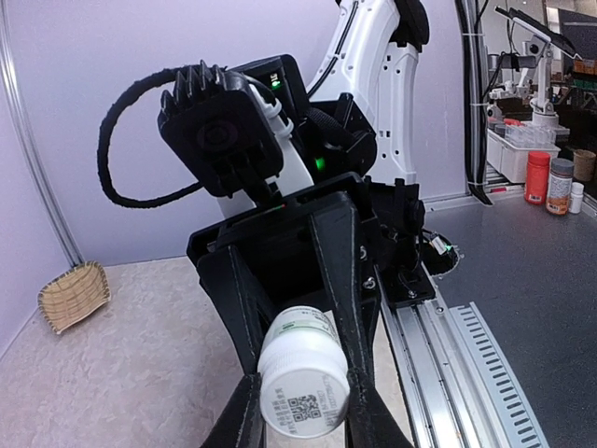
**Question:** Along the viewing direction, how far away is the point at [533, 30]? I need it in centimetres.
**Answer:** 41.3

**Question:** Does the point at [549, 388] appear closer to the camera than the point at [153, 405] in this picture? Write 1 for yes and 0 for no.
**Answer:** 1

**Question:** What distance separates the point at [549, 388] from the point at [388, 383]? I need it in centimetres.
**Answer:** 18.9

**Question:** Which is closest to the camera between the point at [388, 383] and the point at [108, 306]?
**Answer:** point at [388, 383]

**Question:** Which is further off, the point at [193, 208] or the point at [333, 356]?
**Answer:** point at [193, 208]

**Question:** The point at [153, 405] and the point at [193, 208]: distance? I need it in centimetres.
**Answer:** 45.7

